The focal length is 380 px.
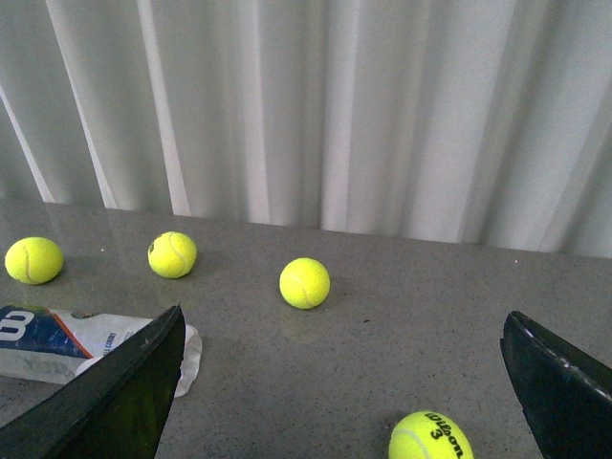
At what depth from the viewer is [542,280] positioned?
599 millimetres

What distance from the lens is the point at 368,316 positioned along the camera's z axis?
0.513 m

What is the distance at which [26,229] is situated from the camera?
690 mm

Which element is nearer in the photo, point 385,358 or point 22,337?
point 22,337

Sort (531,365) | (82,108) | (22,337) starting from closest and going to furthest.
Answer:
(531,365) < (22,337) < (82,108)

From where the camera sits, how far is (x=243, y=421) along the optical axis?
380 millimetres

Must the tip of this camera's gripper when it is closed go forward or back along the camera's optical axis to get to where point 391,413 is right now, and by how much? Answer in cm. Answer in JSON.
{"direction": "forward", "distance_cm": 29.0}

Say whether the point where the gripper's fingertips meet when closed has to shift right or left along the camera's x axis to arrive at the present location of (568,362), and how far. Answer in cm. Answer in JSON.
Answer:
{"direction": "right", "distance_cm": 4.6}

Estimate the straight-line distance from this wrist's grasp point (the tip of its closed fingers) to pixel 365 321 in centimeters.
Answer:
42.2

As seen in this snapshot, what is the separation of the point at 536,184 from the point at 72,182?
888 mm

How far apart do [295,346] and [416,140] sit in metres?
0.380

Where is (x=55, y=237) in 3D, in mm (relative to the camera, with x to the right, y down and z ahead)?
(-441, 6, 665)

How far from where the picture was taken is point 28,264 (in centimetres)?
53.1

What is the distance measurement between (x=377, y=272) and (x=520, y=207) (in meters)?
0.281

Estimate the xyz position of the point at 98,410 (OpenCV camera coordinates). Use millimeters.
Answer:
(-37, 31, 67)

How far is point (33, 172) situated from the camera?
0.764 metres

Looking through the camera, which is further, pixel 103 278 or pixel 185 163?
pixel 185 163

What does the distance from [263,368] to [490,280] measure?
0.381 meters

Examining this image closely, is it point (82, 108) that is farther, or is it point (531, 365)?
point (82, 108)

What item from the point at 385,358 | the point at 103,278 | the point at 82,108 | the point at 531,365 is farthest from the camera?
the point at 82,108

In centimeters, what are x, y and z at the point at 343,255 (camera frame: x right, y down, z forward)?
(6.3, 3.7, 64.2)

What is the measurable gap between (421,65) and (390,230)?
289mm

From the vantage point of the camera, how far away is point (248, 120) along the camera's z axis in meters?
0.629

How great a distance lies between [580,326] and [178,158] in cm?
67.5

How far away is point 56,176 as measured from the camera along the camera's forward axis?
0.777 meters

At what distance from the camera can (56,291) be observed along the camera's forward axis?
544 millimetres

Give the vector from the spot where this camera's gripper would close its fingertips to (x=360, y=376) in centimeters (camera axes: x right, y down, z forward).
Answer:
(5.4, 13.8, 32.9)
